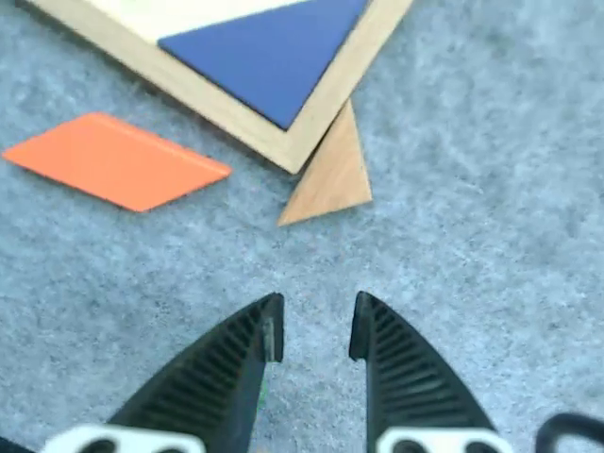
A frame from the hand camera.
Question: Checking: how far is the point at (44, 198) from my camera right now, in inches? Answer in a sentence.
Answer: Seen from the camera, the point at (44, 198) lies at a depth of 6.1 in.

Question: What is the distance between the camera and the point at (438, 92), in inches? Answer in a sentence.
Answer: From where the picture was taken, the point at (438, 92) is about 5.6 in away.

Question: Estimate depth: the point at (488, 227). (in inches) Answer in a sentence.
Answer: From the viewpoint of this photo, the point at (488, 227) is 6.2 in away.

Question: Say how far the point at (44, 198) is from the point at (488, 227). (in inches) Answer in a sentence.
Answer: The distance separating the point at (44, 198) and the point at (488, 227) is roughly 6.4 in.

